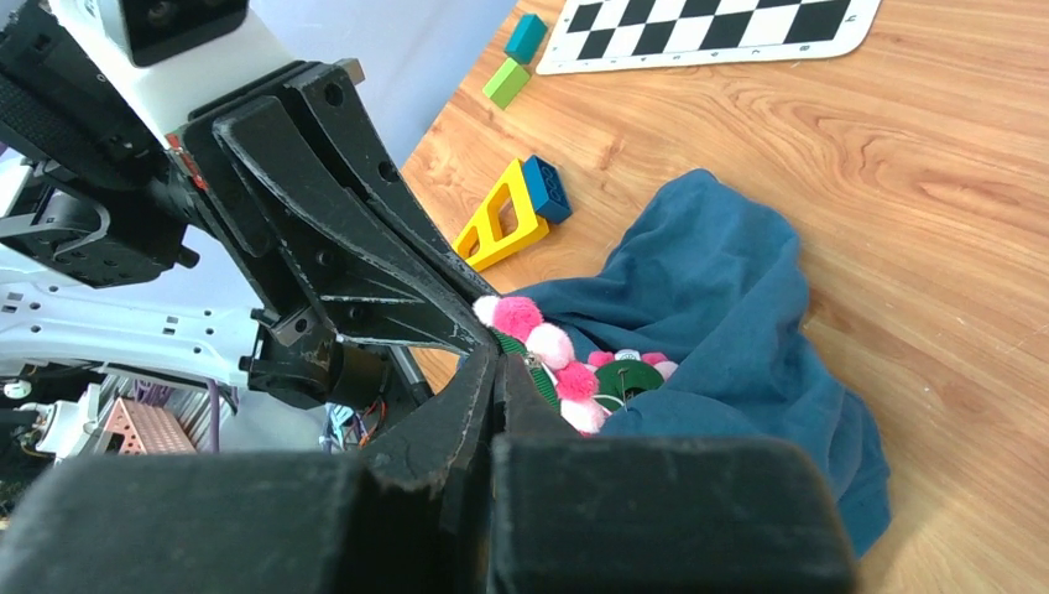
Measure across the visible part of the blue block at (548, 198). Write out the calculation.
Physical size ≈ 6.9 cm
Edges: (533, 156), (558, 223)
Apparent size = sqrt((558 - 533)^2 + (223 - 156)^2) = 72 px
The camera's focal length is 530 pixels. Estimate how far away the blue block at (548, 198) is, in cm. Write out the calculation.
Distance = focal length * physical size / apparent size = 530 * 6.9 / 72 = 50.8 cm
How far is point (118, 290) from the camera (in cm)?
44.5
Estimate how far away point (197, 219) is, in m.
0.23
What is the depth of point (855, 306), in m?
0.31
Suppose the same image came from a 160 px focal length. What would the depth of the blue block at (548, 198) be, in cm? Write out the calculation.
Distance = focal length * physical size / apparent size = 160 * 6.9 / 72 = 15.3 cm
